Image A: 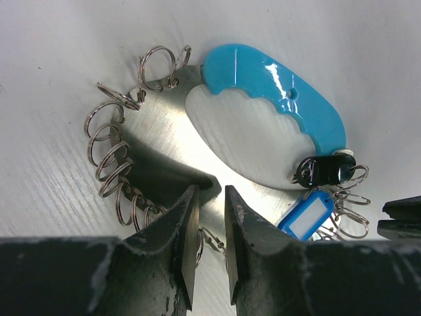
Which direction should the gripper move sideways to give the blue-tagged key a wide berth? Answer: Left.
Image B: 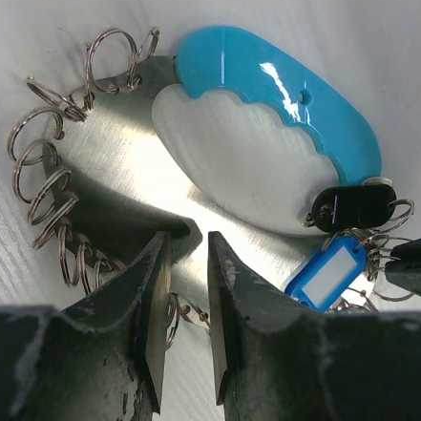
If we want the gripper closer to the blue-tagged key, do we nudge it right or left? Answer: Right.
